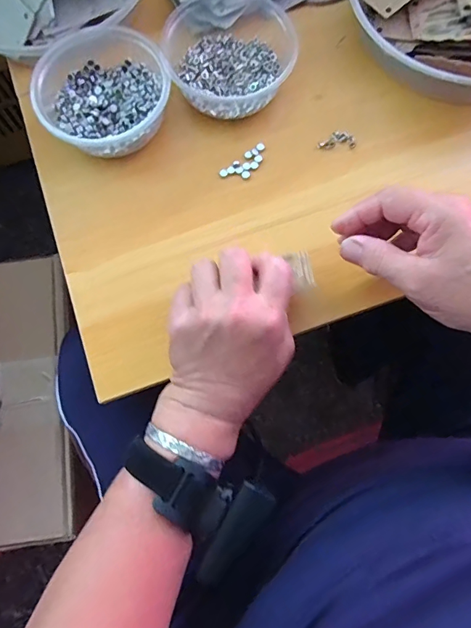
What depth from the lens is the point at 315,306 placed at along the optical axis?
1.181 ft

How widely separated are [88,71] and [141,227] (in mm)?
149

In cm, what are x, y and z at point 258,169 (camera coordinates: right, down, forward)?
(2.0, -12.6, 37.4)

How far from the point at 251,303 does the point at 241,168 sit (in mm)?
153

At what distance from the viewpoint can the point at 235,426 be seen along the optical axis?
0.295 meters

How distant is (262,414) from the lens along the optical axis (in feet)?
2.786

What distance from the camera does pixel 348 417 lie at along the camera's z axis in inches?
32.04

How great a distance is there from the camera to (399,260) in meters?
0.274

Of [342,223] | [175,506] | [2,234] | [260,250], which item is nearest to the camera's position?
[175,506]

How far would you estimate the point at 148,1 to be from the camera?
0.411 metres

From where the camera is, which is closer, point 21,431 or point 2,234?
point 21,431

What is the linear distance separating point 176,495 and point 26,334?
31.2cm

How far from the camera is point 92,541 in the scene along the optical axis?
258 mm

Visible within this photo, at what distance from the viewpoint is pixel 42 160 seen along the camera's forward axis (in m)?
0.380

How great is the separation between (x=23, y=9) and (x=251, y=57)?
0.203m

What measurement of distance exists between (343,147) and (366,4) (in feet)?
0.396

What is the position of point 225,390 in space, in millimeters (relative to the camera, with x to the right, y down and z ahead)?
(-7, 51, 286)

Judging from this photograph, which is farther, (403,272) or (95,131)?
(95,131)

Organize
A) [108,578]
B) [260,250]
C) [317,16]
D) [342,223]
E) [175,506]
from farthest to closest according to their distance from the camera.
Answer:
1. [317,16]
2. [260,250]
3. [342,223]
4. [175,506]
5. [108,578]

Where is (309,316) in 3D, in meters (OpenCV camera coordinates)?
(0.062, 0.002, 0.360)

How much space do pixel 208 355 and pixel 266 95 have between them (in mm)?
235

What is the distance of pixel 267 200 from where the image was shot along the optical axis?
36.7 centimetres

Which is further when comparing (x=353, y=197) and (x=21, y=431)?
(x=21, y=431)
